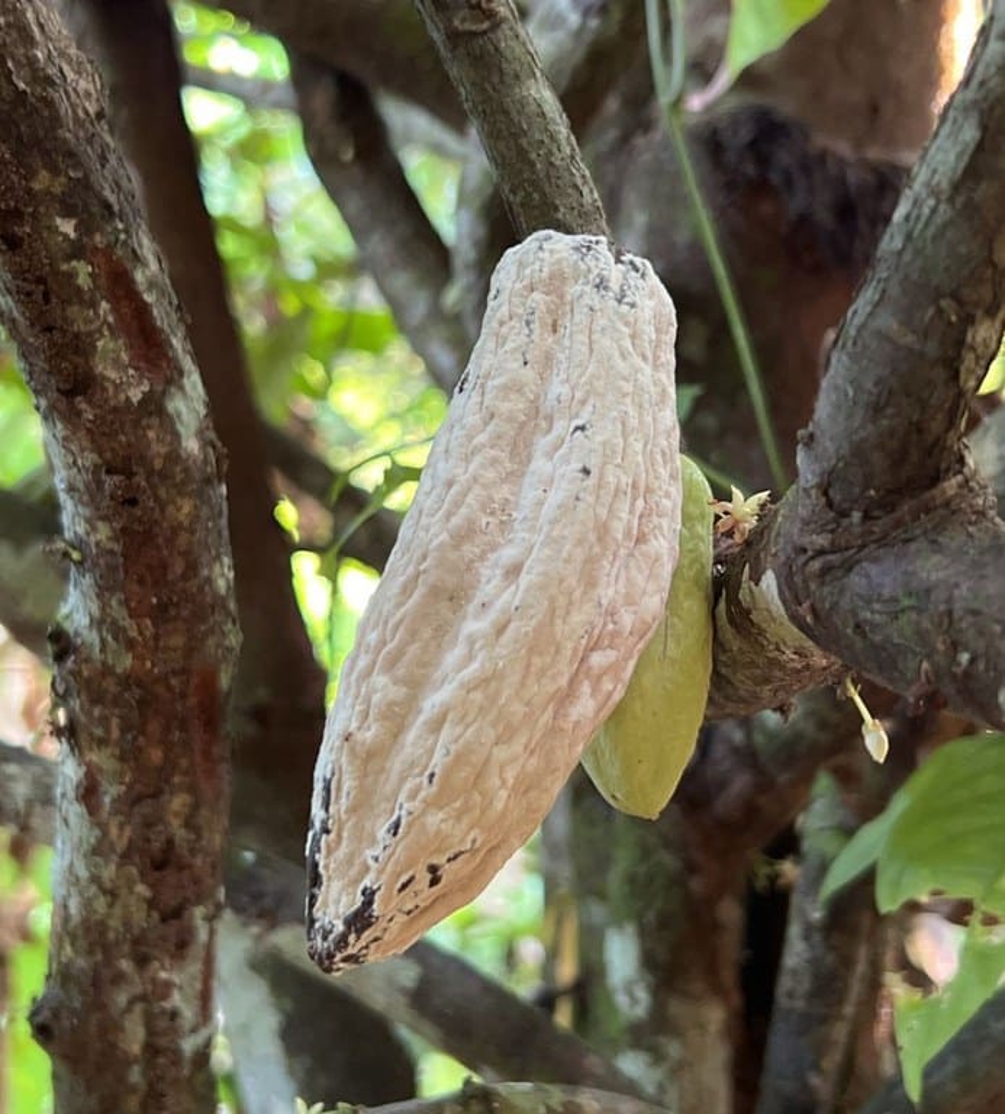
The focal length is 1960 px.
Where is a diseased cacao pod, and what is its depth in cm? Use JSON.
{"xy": [505, 598], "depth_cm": 47.6}
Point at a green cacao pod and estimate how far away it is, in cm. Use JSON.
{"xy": [663, 678], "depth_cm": 51.8}
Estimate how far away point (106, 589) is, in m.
0.56
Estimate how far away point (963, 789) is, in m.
0.58
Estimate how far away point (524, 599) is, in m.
0.47
